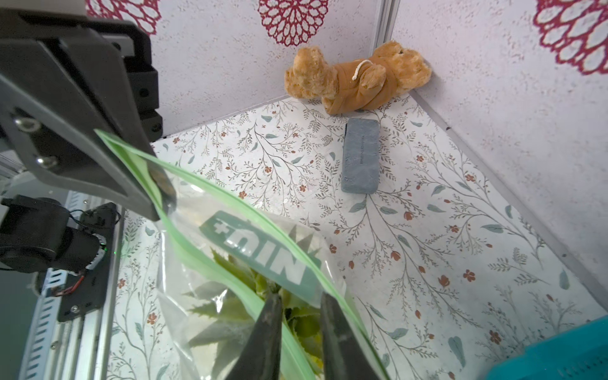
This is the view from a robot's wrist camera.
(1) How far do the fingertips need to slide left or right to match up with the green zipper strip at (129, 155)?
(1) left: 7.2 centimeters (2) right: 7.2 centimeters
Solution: (1)
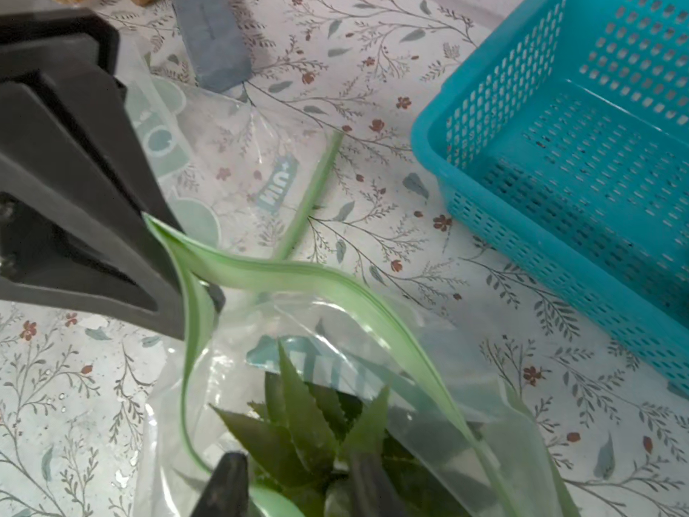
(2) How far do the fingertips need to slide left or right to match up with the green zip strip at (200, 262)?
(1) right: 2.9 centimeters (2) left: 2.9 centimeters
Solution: (2)
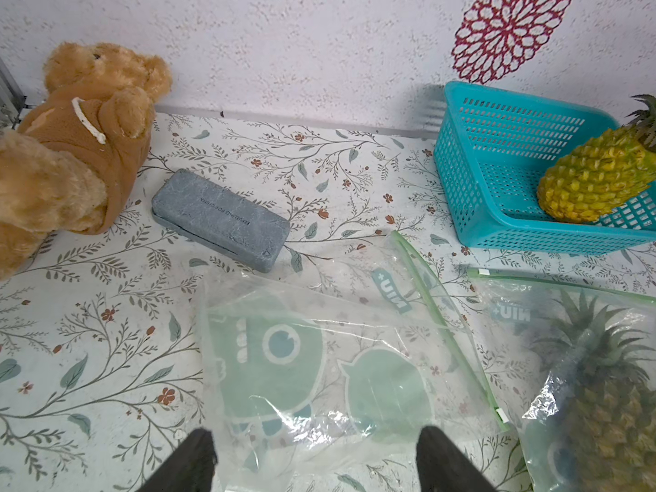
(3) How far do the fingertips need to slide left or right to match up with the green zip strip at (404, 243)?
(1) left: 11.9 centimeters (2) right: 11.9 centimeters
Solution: (2)
